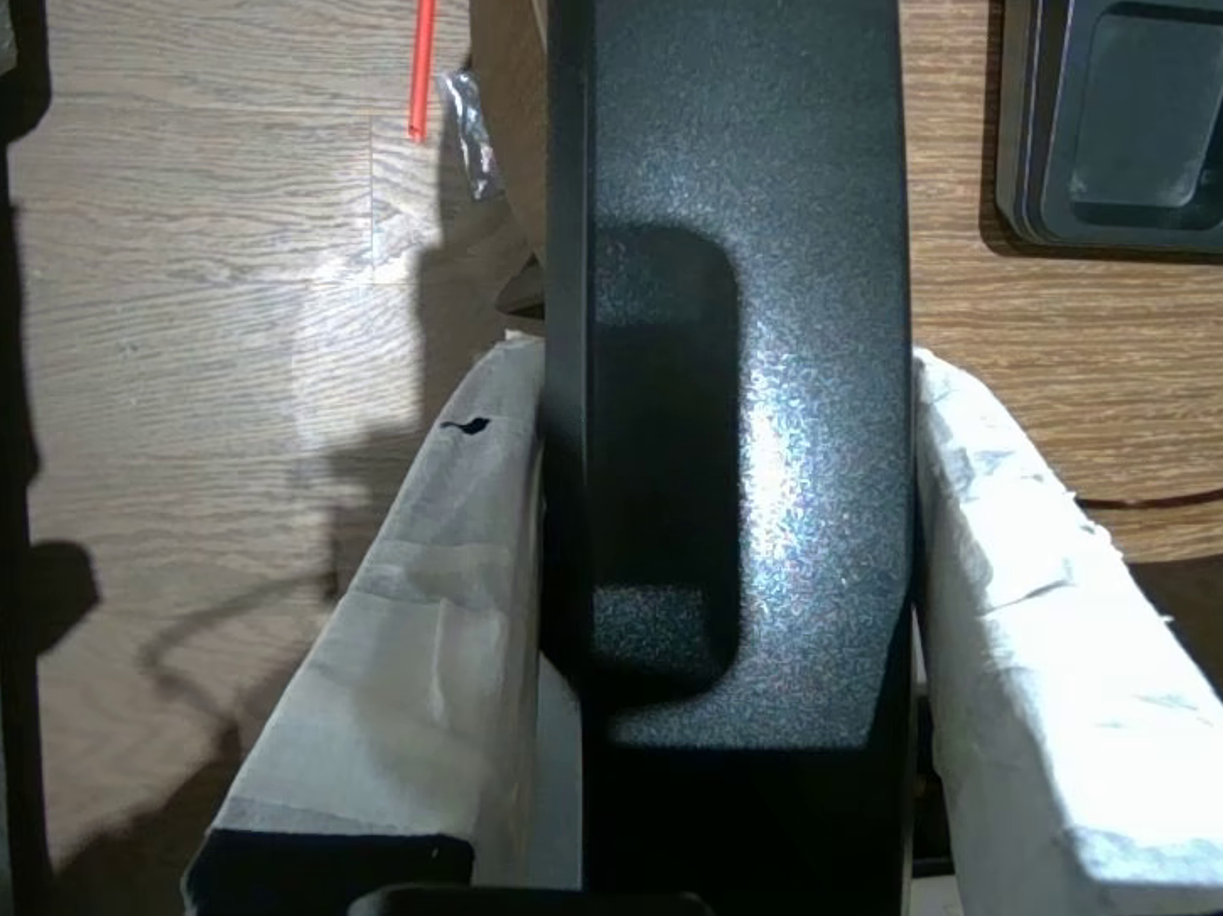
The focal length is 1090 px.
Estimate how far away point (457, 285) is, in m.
0.88
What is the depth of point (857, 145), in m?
0.10
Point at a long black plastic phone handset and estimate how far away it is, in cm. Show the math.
Pixel: (719, 235)
Edges: (542, 404), (908, 400)
Apparent span = √((908 − 542)² + (404 − 400)²) = 366 px
True span ≈ 3.3 cm
Depth = focal length × true span / apparent span = 1090 × 3.3 / 366 = 9.8 cm
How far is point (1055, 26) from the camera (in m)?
0.30
